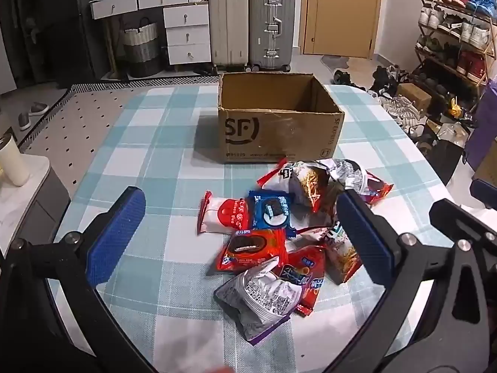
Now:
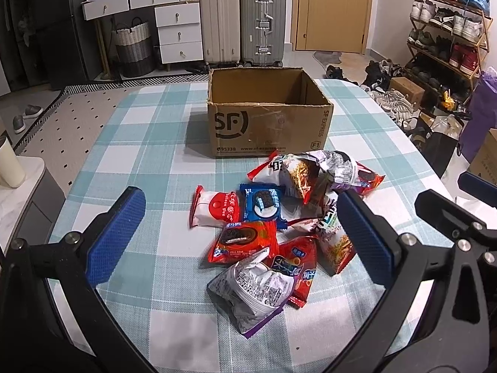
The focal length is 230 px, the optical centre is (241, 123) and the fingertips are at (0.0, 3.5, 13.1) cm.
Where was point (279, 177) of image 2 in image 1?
[289, 185]
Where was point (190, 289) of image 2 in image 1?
[197, 296]
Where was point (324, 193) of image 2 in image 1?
[333, 202]
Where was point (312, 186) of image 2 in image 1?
[322, 195]
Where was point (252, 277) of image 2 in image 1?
[260, 286]
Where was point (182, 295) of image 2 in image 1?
[188, 301]
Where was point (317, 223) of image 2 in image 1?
[326, 232]
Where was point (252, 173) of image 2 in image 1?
[262, 180]
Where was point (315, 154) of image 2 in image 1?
[325, 162]
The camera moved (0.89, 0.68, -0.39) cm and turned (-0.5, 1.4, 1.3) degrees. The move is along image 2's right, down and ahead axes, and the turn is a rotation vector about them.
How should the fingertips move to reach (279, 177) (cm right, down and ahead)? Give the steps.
Same point in image 1: (289, 185)
Lens distortion: small
With the camera's turn undone = (289, 185) rotated by (0.5, -1.4, -1.3) degrees = (284, 182)
Parallax in x = 284 - 279 = 5 px, too small to triangulate
Depth ≈ 36.8 cm
Right of the camera ≈ 6.3 cm
Down from the camera ≈ 8.9 cm
Offset = (right, down, depth) - fingertips = (6.3, 8.9, 36.8) - (0.0, 3.5, 13.1) = (6.3, 5.4, 23.7) cm
Would the fingertips close on that exact spot? no
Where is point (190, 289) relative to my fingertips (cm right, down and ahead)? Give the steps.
Same point in image 1: (197, 296)
Lens distortion: too large to triangulate
Depth ≈ 24.2 cm
Right of the camera ≈ -6.7 cm
Down from the camera ≈ 22.1 cm
Offset = (right, down, depth) - fingertips = (-6.7, 22.1, 24.2) - (0.0, 3.5, 13.1) = (-6.7, 18.6, 11.1) cm
Would the fingertips close on that exact spot? no
